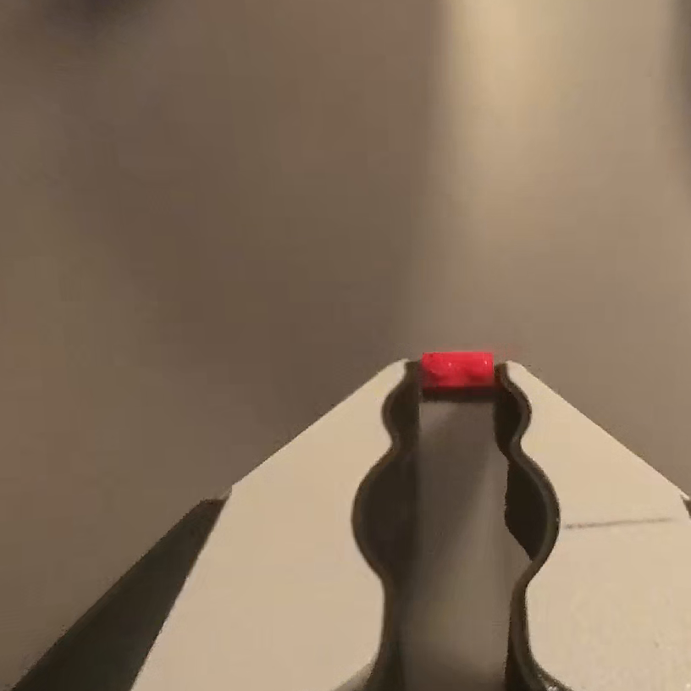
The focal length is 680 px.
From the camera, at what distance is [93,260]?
17.9 cm

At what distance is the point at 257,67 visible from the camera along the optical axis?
0.637ft

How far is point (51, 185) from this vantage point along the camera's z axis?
0.19 metres

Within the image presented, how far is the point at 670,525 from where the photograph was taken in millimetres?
83

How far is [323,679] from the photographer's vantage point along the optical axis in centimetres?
6.8

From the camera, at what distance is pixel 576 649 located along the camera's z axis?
0.07m

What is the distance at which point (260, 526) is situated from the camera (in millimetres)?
92

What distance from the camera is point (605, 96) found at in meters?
0.18

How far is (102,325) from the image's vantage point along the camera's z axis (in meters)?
0.17
